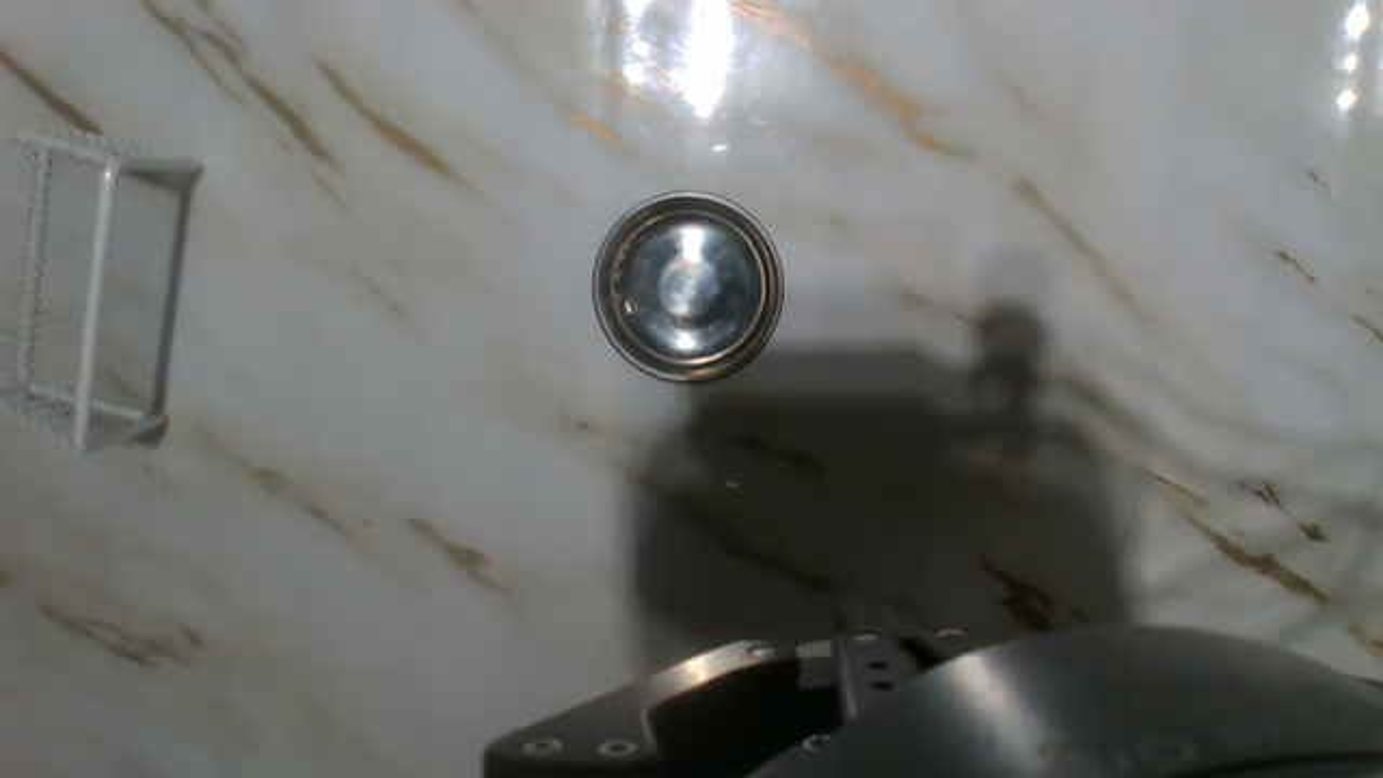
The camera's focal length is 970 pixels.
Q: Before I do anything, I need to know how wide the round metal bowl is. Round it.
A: 3 inches
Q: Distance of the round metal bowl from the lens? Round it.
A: 16 inches
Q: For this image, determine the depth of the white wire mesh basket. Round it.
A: 16 inches
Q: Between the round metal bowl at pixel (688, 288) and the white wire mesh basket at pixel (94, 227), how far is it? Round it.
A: 10 inches
